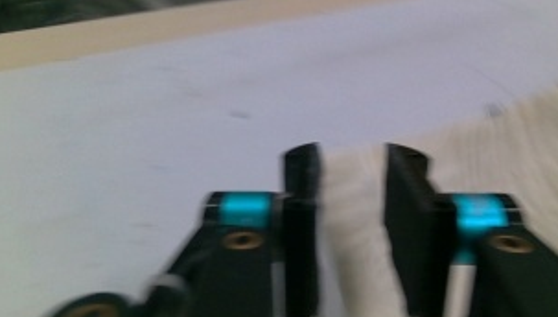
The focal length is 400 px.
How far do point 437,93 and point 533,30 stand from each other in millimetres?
168

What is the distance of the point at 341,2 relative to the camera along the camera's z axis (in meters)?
0.36

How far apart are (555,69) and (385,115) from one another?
178 millimetres

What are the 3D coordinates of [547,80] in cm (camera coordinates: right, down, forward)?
(21.7, -6.3, 30.4)

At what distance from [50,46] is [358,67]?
212mm

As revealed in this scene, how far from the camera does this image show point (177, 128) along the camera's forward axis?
237mm

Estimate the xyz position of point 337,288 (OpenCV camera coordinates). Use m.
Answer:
(0.026, 0.058, 0.176)

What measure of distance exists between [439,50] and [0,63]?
0.31 metres

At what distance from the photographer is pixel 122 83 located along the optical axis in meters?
0.26

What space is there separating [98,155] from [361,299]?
15.3 centimetres

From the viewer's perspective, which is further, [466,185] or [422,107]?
[422,107]

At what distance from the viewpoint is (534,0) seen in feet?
1.33

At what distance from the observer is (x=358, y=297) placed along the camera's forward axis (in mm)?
174

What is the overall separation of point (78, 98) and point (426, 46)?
25.8cm

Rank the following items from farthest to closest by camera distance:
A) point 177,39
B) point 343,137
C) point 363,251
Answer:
point 177,39 > point 343,137 > point 363,251

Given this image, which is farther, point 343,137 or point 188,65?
point 188,65

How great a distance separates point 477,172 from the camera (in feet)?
0.75

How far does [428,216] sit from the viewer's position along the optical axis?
0.07 meters

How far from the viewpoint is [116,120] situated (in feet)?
0.78

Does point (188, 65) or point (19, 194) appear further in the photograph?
point (188, 65)

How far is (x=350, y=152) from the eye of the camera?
0.23 metres

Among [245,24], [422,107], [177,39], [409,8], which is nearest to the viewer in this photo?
[422,107]

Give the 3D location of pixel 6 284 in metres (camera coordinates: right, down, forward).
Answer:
(-0.109, 0.051, 0.169)
